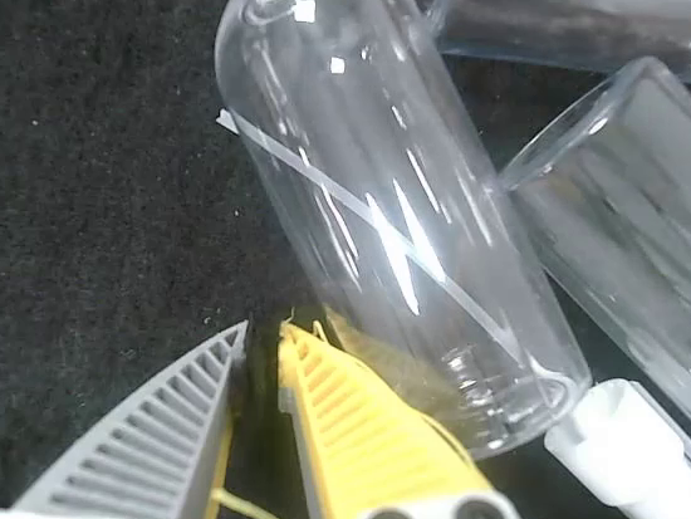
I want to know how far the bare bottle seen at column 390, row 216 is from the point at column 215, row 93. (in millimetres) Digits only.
59
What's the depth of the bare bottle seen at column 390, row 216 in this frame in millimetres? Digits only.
112
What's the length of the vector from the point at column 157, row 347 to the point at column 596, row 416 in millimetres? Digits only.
97
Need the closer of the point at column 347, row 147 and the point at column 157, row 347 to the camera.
point at column 347, row 147
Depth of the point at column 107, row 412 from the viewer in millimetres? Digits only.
130
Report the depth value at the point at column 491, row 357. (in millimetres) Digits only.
113
